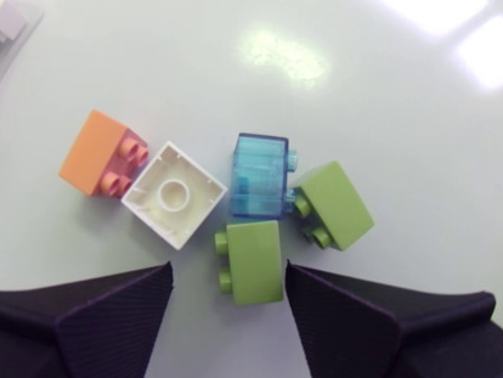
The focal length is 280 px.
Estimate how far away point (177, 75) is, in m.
0.13
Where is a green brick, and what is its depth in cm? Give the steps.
Position in the image: (252, 260)
Opposite edges: (225, 266), (279, 260)
Apparent span = √((279 − 225)² + (266 − 260)²) = 54 px
Real span ≈ 2.0 cm
Depth = focal length × real span / apparent span = 280 × 2.0 / 54 = 10.4 cm
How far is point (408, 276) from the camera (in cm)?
13.2
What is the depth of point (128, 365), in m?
0.07
